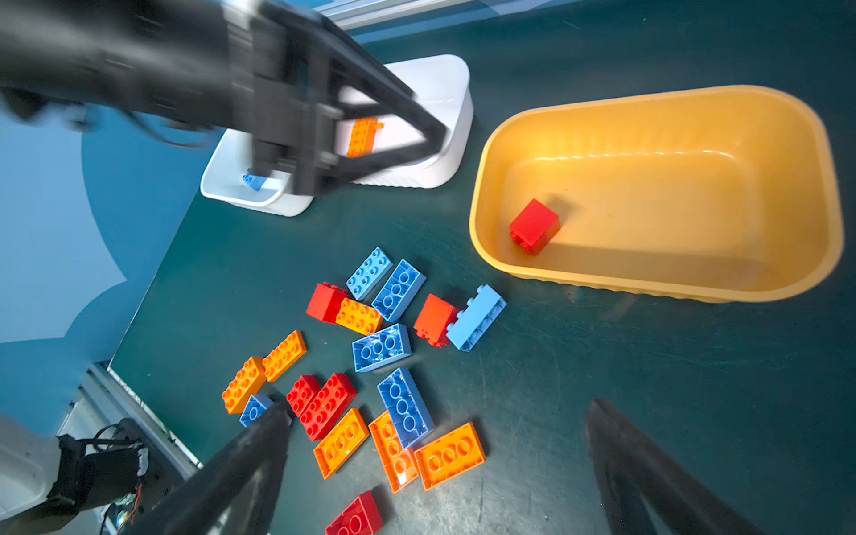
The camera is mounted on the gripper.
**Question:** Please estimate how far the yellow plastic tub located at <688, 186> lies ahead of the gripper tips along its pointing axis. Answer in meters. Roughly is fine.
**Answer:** 0.23 meters more.

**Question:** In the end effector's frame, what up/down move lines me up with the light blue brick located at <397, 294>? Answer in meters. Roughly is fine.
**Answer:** It's 0.11 meters down in the gripper's frame.

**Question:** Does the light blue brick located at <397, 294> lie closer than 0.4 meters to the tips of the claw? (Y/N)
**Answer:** Y.

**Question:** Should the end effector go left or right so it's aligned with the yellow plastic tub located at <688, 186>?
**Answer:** Right, no doubt.

